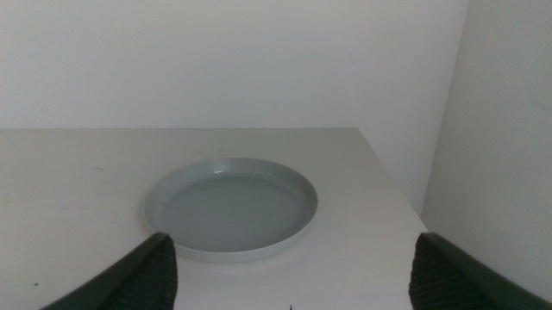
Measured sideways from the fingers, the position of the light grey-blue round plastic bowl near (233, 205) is 5.4 cm to the left.
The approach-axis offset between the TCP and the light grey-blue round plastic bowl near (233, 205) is 29.3 cm.
